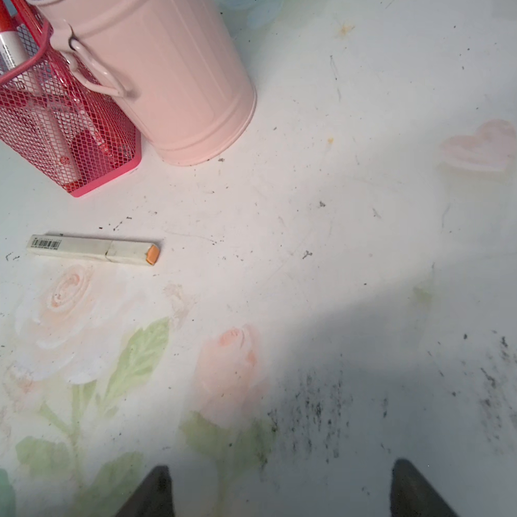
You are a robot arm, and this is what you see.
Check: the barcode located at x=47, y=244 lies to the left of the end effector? yep
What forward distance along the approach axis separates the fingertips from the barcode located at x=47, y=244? approximately 8in
